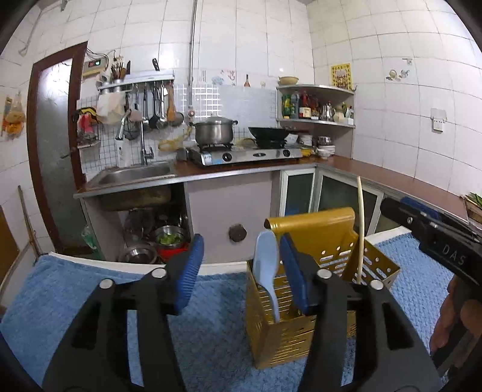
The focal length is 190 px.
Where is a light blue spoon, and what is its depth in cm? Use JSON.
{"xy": [267, 267], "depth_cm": 15.1}
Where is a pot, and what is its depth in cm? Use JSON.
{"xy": [214, 132], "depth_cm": 105.9}
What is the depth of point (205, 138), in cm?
107.3
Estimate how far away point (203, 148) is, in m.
1.099
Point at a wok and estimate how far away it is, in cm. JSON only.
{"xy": [268, 133], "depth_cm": 121.9}
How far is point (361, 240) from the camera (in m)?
0.182
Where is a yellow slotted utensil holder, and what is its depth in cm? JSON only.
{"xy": [286, 339], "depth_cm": 11.3}
